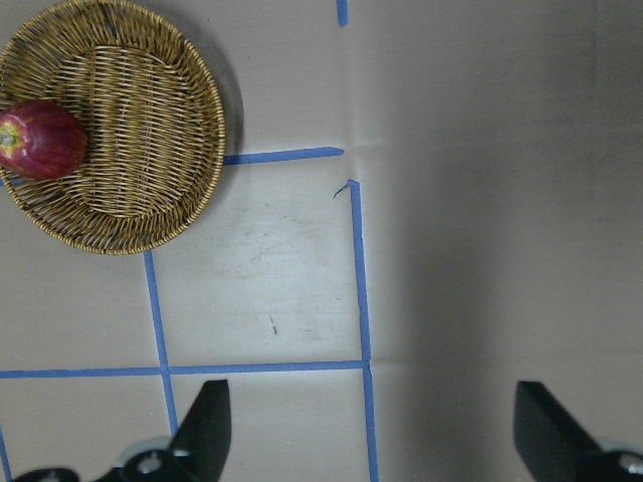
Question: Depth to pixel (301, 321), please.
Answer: 0.519 m.

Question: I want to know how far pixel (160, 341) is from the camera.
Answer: 0.541 m.

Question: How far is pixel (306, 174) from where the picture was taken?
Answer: 0.483 m.

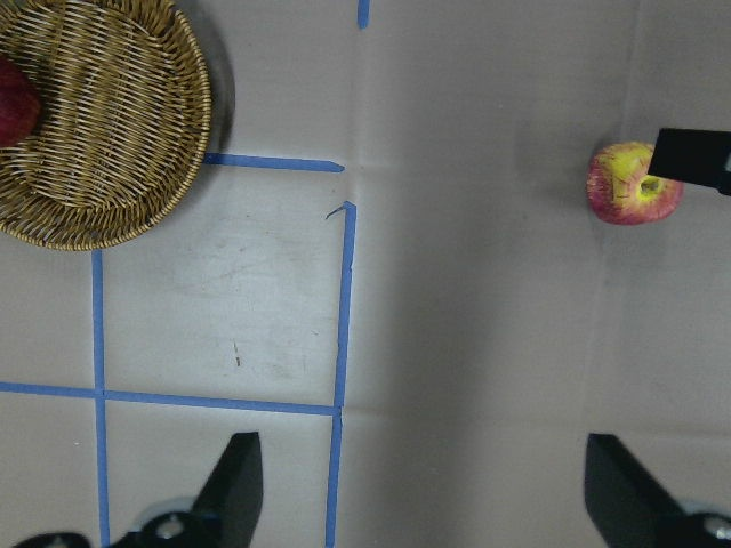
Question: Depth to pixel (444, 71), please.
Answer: 0.457 m.

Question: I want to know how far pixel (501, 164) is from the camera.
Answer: 0.474 m.

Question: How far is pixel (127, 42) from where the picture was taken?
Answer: 0.451 m.

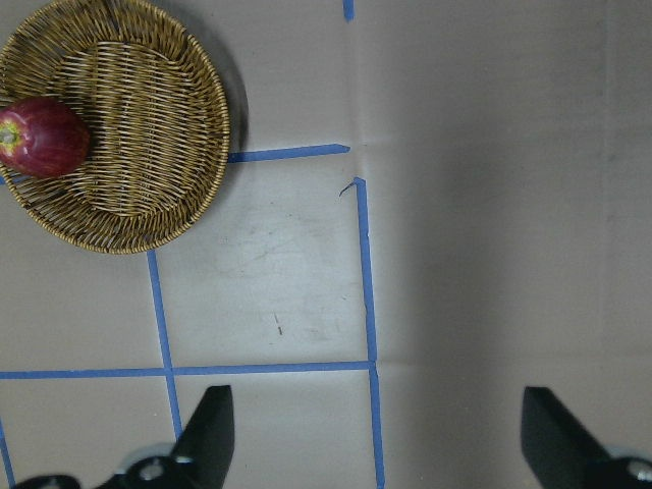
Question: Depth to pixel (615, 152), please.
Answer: 0.451 m.

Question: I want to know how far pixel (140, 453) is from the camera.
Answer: 0.578 m.

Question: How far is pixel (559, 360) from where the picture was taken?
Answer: 0.503 m.

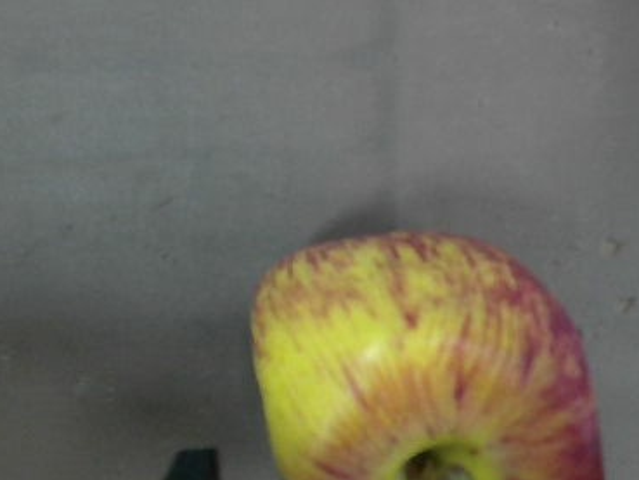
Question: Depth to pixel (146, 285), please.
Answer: 0.177 m.

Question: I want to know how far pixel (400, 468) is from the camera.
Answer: 0.124 m.

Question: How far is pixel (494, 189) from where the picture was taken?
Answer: 0.173 m.

